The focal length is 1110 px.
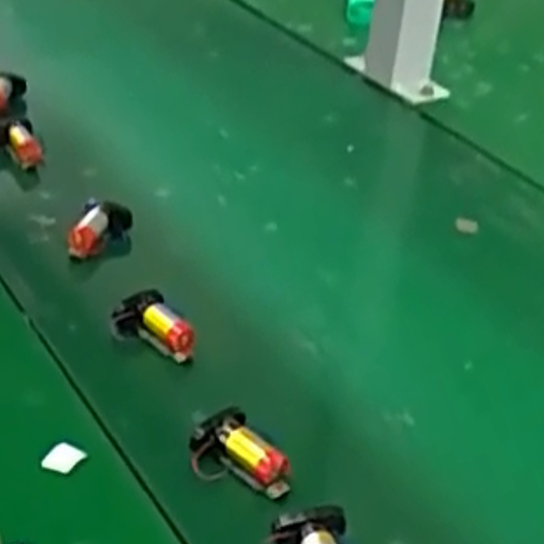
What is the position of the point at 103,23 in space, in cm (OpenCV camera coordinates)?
(-19.3, -28.5, 125.7)

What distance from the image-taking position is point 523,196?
0.82 metres

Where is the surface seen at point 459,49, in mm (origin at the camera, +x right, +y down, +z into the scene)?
(169, -203, 1037)

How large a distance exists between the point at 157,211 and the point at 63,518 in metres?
0.30

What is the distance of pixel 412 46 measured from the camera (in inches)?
37.25

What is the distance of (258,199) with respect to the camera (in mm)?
788

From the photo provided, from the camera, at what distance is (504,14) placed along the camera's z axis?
111.5 centimetres

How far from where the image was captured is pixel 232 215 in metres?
0.76

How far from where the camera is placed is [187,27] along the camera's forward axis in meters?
1.17

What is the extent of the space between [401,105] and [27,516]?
55.8 centimetres

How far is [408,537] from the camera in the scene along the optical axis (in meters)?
0.52

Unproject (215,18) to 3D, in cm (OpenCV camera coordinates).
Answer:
(-5.9, -26.3, 115.0)

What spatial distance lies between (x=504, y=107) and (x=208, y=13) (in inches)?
14.53

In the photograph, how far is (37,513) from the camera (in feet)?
1.66

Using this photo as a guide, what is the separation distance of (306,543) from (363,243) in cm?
31.0

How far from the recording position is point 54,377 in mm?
587

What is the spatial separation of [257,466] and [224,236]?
0.24m

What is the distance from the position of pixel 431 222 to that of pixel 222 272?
163 mm
